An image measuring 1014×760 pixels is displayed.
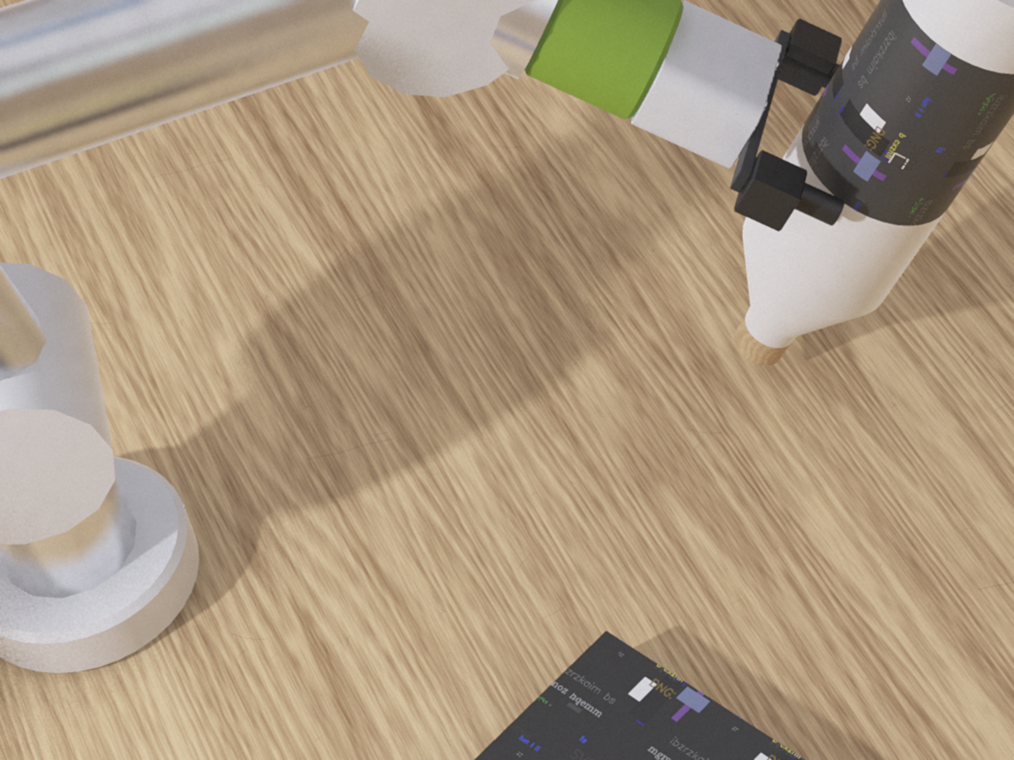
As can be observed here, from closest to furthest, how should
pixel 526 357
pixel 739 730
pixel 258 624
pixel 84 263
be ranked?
pixel 739 730, pixel 258 624, pixel 526 357, pixel 84 263

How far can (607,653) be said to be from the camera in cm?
144.5

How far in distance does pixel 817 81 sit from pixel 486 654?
35.6 cm

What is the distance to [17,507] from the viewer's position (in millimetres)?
1437

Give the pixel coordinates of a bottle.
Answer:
(880, 164)

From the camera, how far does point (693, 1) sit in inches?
71.57

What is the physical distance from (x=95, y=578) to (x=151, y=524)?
47 millimetres

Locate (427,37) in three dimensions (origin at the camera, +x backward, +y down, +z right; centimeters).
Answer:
(-141.7, -17.4, -4.1)

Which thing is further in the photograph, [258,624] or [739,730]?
[258,624]

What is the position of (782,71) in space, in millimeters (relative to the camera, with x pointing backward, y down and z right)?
(-1502, -166, 149)

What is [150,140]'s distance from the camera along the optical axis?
5.952 ft

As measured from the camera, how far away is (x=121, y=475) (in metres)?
1.573

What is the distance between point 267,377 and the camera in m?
1.654

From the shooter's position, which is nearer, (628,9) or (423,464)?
(628,9)

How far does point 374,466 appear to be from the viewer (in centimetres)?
159.3

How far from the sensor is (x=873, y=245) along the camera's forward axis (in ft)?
4.776

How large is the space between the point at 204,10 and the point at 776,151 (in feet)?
1.552

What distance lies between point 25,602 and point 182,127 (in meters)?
0.415
